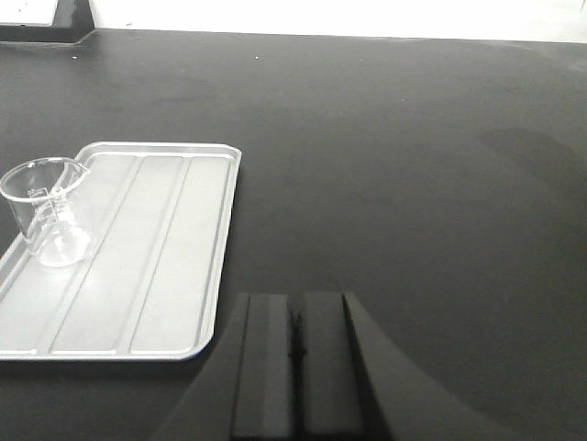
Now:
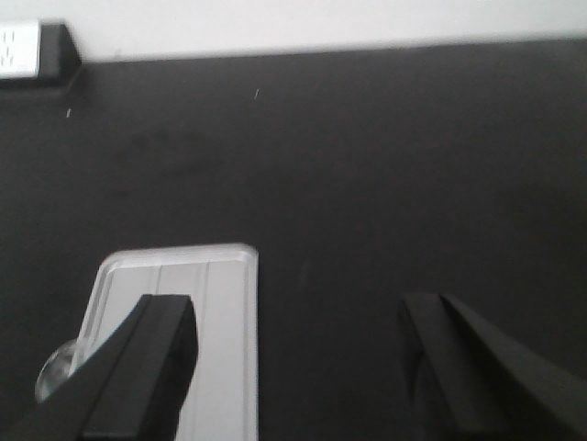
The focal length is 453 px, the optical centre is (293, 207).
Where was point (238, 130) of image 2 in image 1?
[236, 77]
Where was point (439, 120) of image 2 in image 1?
[429, 82]
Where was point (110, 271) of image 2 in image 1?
[94, 155]
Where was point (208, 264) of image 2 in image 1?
[193, 158]
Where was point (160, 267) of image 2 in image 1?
[145, 157]
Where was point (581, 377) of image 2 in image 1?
[564, 256]
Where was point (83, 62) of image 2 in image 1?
[96, 27]
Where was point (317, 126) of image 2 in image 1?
[312, 78]
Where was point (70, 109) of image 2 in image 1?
[76, 56]
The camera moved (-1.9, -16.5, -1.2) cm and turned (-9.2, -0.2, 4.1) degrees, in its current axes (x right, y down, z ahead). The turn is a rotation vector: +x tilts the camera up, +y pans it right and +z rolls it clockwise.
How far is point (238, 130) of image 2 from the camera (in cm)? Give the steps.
Match in image 1: (236, 77)
Lens distortion: small
Without the rotation = (236, 77) rotated by (9.2, 0.2, -4.1) degrees = (222, -1)
Parallax in y = -1 - 130 = -131 px
Pixels from centre = -1 - 207 = -208 px
Depth = (focal length * move down - pixels from centre * move ahead) / parallax = (453 * (-16.5) - (-208) * (-1.2)) / (-131) = (-7474.5 - 249.6) / (-131) = -7724.1 / (-131) = 59.0 cm
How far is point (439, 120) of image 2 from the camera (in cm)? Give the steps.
Match in image 1: (429, 82)
Lens distortion: small
Without the rotation = (429, 82) rotated by (9.2, 0.2, -4.1) degrees = (427, -11)
Parallax in y = -11 - 120 = -131 px
Pixels from centre = -11 - 207 = -218 px
Depth = (focal length * move down - pixels from centre * move ahead) / parallax = (453 * (-16.5) - (-218) * (-1.2)) / (-131) = (-7474.5 - 261.6) / (-131) = -7736.1 / (-131) = 59.1 cm
